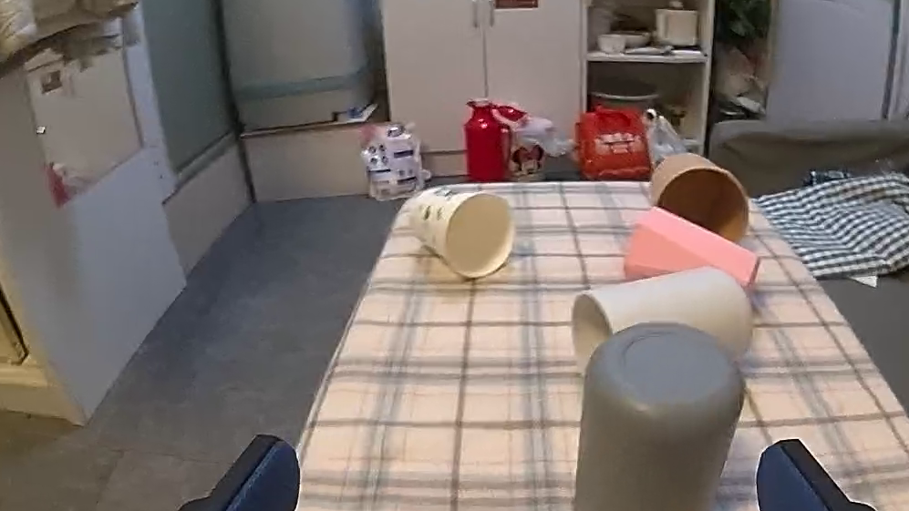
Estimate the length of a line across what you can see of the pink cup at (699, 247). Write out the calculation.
Actual size ≈ 9.7 cm
Edge pixels: (627, 242), (752, 251)
Size in the image = √((752 − 627)² + (251 − 242)²) = 125 px
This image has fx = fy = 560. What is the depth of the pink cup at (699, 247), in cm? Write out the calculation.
Depth = focal length × actual size ÷ size in the image = 560 × 9.7 ÷ 125 = 43.5 cm
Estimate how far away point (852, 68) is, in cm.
145.2
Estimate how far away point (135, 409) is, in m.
1.007
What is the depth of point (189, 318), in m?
1.318
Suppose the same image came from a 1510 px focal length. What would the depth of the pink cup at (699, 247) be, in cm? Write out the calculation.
Depth = focal length × actual size ÷ size in the image = 1510 × 9.7 ÷ 125 = 117.2 cm
